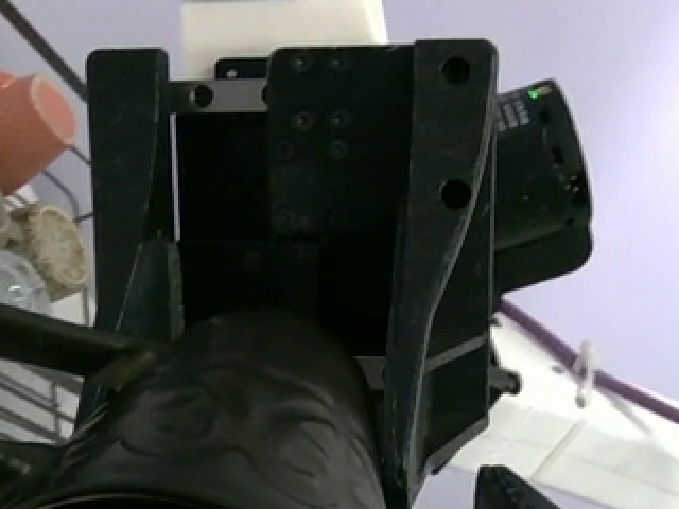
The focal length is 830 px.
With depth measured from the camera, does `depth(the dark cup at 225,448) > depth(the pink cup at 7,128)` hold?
no

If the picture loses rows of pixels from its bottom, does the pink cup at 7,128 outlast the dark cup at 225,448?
yes

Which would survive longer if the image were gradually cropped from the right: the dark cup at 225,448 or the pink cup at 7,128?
the pink cup

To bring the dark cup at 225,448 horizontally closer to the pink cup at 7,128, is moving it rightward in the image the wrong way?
yes

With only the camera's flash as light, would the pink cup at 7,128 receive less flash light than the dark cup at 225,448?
yes

